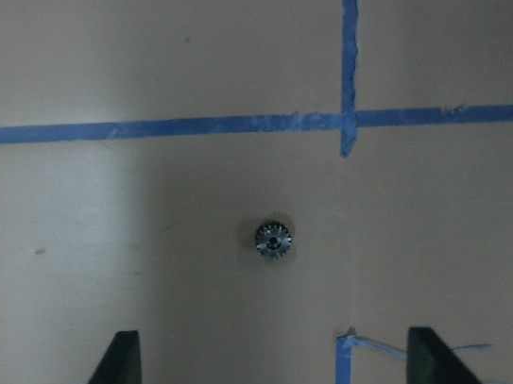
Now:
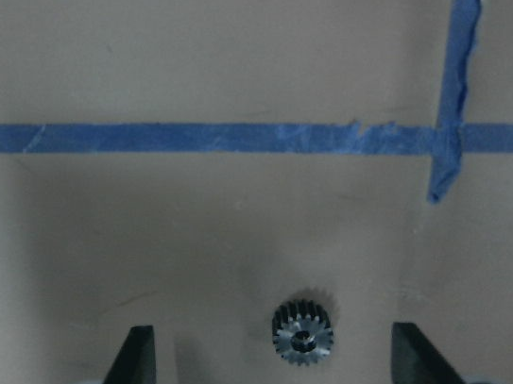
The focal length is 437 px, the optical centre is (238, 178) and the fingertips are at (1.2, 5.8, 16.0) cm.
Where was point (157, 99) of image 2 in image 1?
[184, 104]
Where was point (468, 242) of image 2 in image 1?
[367, 180]
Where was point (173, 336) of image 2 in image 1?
[195, 250]
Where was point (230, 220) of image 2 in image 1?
[227, 173]
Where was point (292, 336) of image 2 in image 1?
[266, 240]
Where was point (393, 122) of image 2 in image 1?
[316, 111]
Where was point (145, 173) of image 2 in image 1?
[178, 148]
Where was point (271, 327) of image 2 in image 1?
[254, 239]
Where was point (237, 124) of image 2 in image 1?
[229, 117]
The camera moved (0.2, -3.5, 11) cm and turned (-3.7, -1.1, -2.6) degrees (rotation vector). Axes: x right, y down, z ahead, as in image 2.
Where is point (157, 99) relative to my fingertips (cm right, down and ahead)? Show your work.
In image 1: (184, 104)
Lens distortion: small
Without the rotation = (184, 104) rotated by (3.7, 1.1, 2.6) degrees = (196, 73)
Disparity in x = 196 − 157 = 39 px
Pixels from centre = 196 − 238 = -42 px
Depth = (focal length × move right − pixels from centre × move ahead) ÷ disparity = (437 × 0.2 − (-42) × 11) ÷ 39 = (87.4 − (-462)) ÷ 39 = 549.4 ÷ 39 = 14.1 cm
Right of the camera = (x − centre x) × depth ÷ focal length = (157 − 238) × 14.1 ÷ 437 = -2.6 cm
Down from the camera = (y − centre y) × depth ÷ focal length = (99 − 178) × 14.1 ÷ 437 = -2.5 cm
From the fingertips = (right, down, depth) − fingertips = (-2.6, -2.5, 14.1) − (1.2, 5.8, 16.0) = (-3.8, -8.3, -1.9) cm
Is that point where the fingertips would close? no
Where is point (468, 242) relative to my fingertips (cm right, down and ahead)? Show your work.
In image 1: (367, 180)
Lens distortion: small
Without the rotation = (367, 180) rotated by (3.7, 1.1, 2.6) degrees = (377, 158)
Disparity in x = 377 − 468 = -91 px
Pixels from centre = 377 − 238 = 139 px
Depth = (focal length × move right − pixels from centre × move ahead) ÷ disparity = (437 × 0.2 − 139 × 11) ÷ (-91) = (87.4 − 1529) ÷ (-91) = -1441.6 ÷ (-91) = 15.8 cm
Right of the camera = (x − centre x) × depth ÷ focal length = (468 − 238) × 15.8 ÷ 437 = 8.3 cm
Down from the camera = (y − centre y) × depth ÷ focal length = (242 − 178) × 15.8 ÷ 437 = 2.3 cm
From the fingertips = (right, down, depth) − fingertips = (8.3, 2.3, 15.8) − (1.2, 5.8, 16.0) = (7.1, -3.5, -0.2) cm
Is that point where the fingertips would close? no
